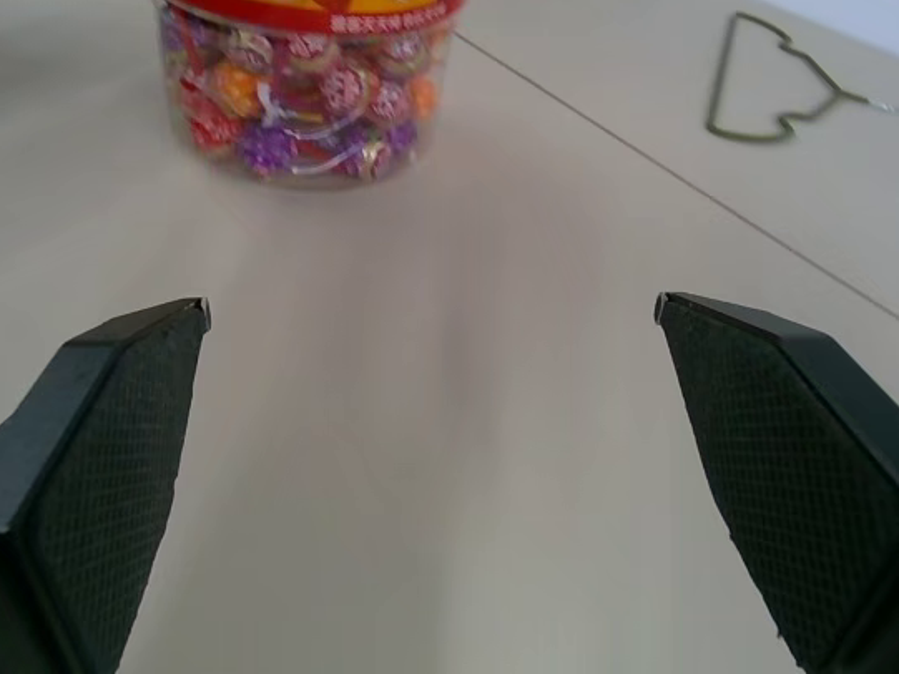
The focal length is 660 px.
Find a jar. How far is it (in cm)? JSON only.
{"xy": [308, 27], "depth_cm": 22.9}
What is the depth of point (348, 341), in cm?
21.3
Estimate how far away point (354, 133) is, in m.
0.260
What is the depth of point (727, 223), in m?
0.303
